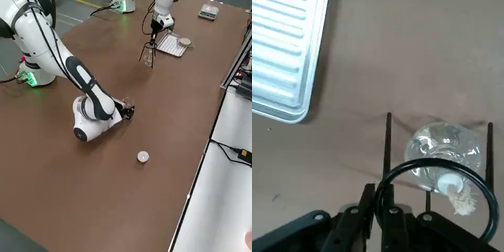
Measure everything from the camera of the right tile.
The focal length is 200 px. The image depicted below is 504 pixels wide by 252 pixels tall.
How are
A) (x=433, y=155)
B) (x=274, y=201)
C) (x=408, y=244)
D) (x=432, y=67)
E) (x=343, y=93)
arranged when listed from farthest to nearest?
(x=274, y=201) → (x=343, y=93) → (x=432, y=67) → (x=433, y=155) → (x=408, y=244)

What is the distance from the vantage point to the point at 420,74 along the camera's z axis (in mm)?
231

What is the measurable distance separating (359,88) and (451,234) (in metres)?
0.195

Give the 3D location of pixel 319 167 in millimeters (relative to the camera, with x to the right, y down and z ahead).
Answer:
(-82, 59, 290)

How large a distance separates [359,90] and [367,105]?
0.81 inches

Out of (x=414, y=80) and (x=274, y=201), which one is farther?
(x=274, y=201)

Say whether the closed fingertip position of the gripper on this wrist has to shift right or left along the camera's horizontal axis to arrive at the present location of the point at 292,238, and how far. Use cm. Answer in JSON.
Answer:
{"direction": "left", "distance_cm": 3.9}

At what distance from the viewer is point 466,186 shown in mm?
152

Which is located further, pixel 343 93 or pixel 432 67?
pixel 343 93

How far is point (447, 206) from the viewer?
268 mm

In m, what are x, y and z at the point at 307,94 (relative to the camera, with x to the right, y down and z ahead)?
(-0.086, -0.038, 0.254)

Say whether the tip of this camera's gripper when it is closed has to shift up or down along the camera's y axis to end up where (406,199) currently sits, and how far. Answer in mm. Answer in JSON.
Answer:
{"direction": "down", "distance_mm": 48}

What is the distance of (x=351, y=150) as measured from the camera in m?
0.273

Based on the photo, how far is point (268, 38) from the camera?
0.252m

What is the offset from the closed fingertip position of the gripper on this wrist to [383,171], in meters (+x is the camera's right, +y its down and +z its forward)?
(0.006, 0.008, 0.115)

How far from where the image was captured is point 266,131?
0.290 meters

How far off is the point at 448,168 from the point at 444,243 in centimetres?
5.0

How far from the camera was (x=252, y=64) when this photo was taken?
0.265 meters

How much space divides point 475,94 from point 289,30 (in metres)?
0.227

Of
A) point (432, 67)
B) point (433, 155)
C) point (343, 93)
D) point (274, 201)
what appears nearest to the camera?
point (433, 155)

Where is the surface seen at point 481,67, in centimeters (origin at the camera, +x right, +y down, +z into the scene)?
(11.3, -6.5, 21.7)

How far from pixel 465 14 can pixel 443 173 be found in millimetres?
167

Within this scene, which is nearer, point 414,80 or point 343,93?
point 414,80

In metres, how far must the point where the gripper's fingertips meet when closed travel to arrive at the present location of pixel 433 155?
0.067

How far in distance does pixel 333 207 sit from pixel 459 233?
25.1cm

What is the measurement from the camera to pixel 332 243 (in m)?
0.078

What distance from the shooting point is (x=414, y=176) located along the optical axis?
0.865 feet
